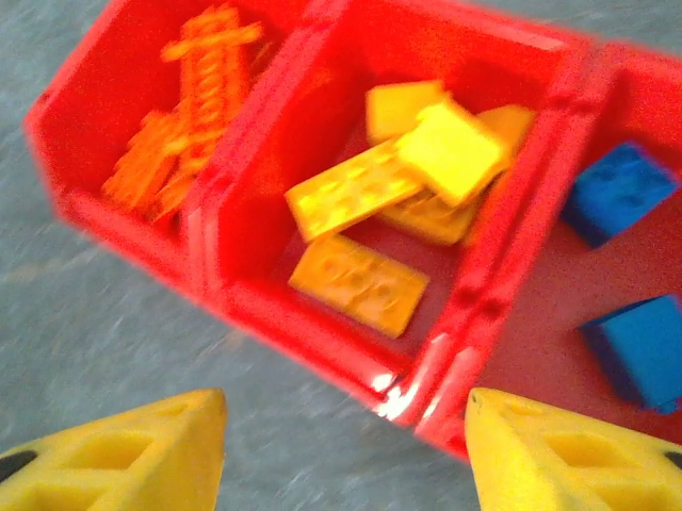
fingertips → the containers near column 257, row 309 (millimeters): 116
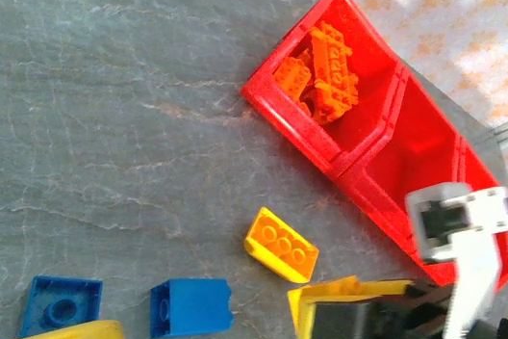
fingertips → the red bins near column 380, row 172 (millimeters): 393
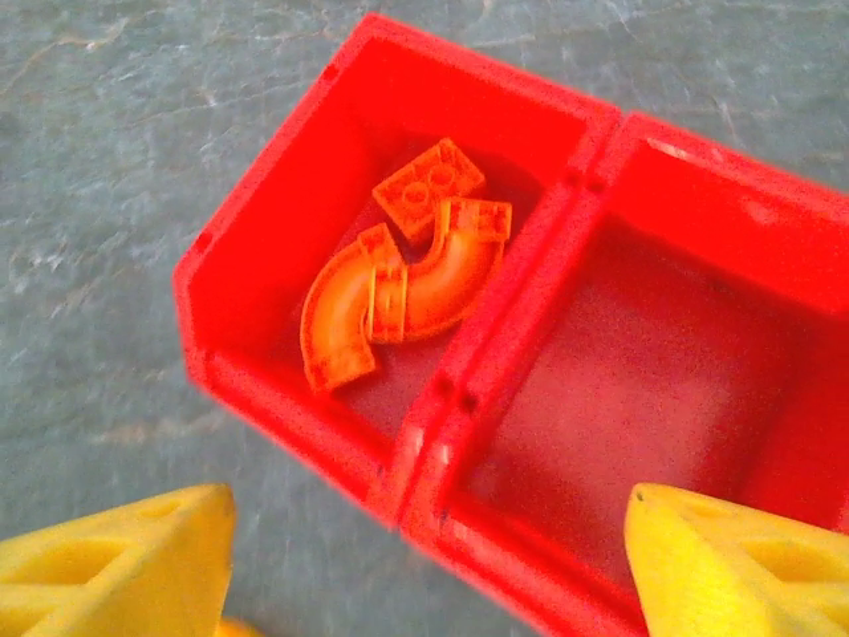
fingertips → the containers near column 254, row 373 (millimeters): 153
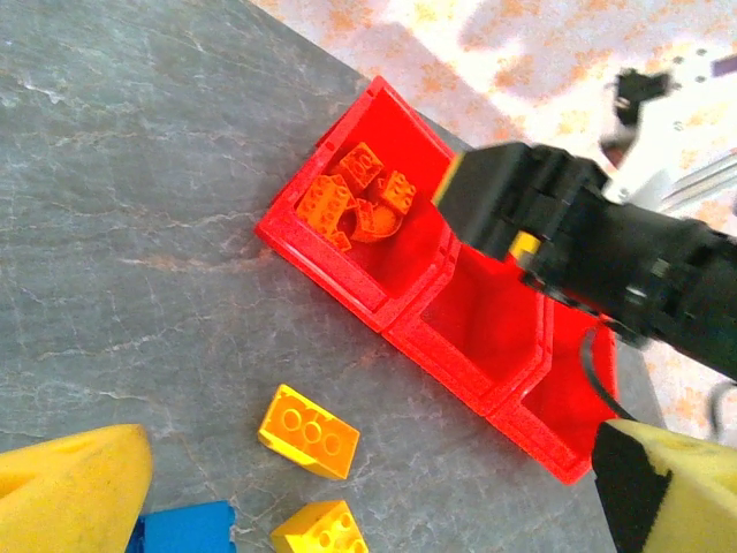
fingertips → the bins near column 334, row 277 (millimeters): 234
